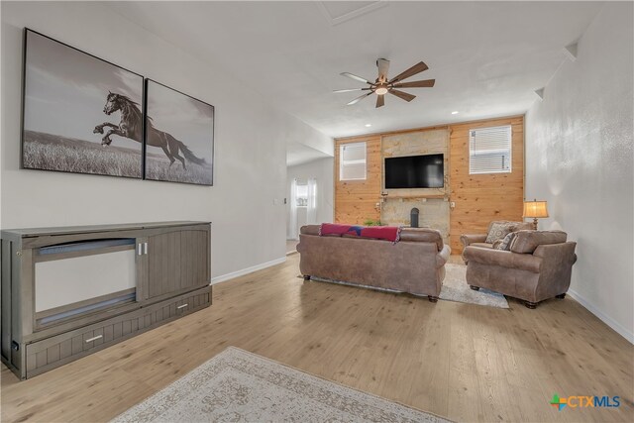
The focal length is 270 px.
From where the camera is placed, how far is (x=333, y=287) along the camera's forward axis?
11.9 ft

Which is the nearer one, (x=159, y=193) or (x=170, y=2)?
(x=170, y=2)

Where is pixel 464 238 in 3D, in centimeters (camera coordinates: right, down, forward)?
(274, 50, 493)

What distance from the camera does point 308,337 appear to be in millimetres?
2252

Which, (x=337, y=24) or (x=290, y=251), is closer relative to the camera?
(x=337, y=24)

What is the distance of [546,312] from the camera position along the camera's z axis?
9.21ft

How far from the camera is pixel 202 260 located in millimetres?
2844

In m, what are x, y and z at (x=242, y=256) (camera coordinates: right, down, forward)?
(-1.19, 0.71, 4.21)

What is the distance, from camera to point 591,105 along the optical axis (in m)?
2.87

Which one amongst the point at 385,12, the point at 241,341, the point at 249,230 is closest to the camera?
the point at 241,341

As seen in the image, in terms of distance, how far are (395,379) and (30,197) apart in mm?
3064

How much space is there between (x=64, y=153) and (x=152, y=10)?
64.8 inches

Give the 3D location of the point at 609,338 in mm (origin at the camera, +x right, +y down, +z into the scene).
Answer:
(2492, 1079, 2256)

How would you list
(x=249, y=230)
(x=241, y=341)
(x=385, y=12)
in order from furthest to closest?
(x=249, y=230) → (x=385, y=12) → (x=241, y=341)

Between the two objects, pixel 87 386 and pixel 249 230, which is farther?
pixel 249 230

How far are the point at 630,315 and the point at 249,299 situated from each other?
3.56 meters

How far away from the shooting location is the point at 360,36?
3.05 m

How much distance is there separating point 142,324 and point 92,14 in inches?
114

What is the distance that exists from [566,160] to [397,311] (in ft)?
10.3

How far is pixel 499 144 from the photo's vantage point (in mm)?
5977

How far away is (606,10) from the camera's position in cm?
255

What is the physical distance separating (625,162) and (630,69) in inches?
30.4

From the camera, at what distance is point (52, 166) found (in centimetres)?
221
